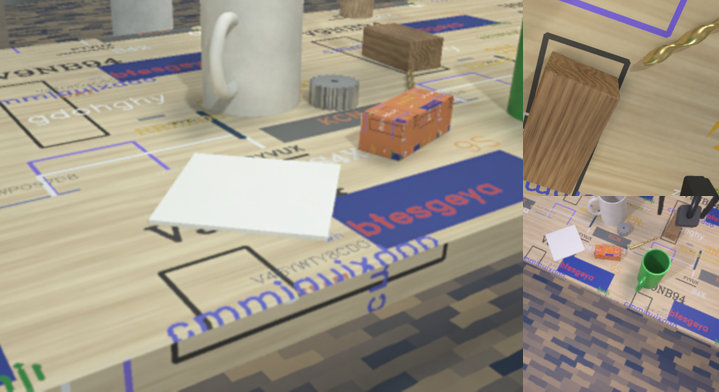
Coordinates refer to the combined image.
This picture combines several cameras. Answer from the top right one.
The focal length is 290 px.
> How much does the wrist need to advance for the fingertips to be even with the drill bit? Use cm.
About 7.0 cm
> Question for the scene: gripper goes 2.4 cm ahead in its facing direction — is the block still beyond it?
Yes
> what's the side-to-side gap from the fingers to the drill bit
Use cm.
Right: 7.6 cm
